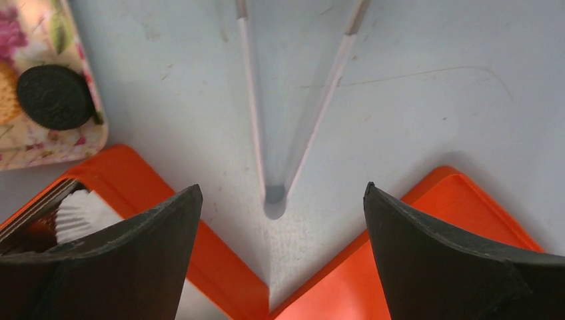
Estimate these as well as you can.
1. left or right of the jaws: the floral tray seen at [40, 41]
left
2. lateral offset of the black cookie from the gripper fingers (centimetres)?
left 15.9cm
3. How deep is the floral tray relative to the fingertips, in the gripper's pointing direction (centimetres)?
approximately 10.6cm
4. How far ahead, along the approach direction, is the black cookie from the gripper fingers (centimetres)?
approximately 7.9cm
